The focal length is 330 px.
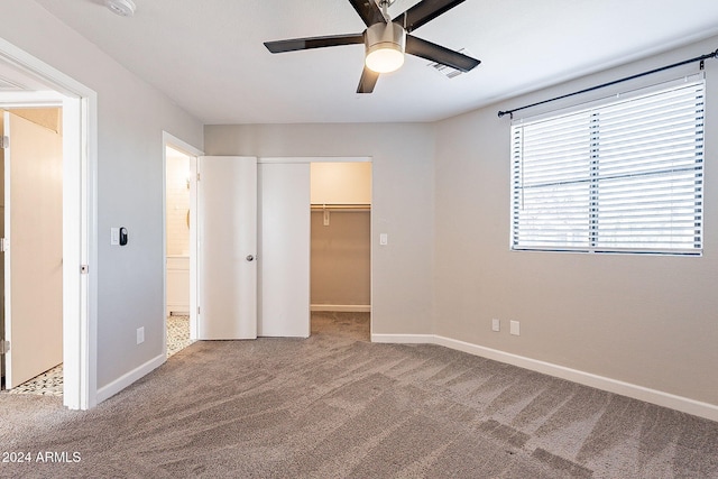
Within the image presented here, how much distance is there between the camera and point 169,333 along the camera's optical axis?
391 centimetres

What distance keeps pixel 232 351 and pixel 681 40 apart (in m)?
4.33

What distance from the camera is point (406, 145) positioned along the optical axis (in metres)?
3.65

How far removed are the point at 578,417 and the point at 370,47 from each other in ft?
8.25

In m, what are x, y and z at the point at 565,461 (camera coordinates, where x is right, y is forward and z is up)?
(1.08, 1.71, -1.16)

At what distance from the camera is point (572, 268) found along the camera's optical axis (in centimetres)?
269

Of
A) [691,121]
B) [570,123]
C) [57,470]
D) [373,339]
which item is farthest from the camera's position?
[373,339]

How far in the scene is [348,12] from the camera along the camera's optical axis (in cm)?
186

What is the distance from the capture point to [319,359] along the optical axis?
3109 mm

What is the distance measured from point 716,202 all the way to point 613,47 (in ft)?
3.95

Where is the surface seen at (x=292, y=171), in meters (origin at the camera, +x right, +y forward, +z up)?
(-0.77, 3.75, 0.78)

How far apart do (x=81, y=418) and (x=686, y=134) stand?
14.3 ft

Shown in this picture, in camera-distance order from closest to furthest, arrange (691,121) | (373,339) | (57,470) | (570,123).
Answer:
(57,470) → (691,121) → (570,123) → (373,339)

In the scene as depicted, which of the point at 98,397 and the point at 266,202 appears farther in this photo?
the point at 266,202

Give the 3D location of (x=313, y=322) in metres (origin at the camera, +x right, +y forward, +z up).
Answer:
(-0.62, 4.48, -1.14)

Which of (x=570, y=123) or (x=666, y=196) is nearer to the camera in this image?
(x=666, y=196)

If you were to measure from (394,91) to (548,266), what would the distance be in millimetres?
2022

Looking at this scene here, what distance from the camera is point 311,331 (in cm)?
405

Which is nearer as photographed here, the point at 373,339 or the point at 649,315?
the point at 649,315

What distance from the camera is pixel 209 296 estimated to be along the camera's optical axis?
12.0ft

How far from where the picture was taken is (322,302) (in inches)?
204

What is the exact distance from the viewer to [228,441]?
186cm

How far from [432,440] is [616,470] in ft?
2.97
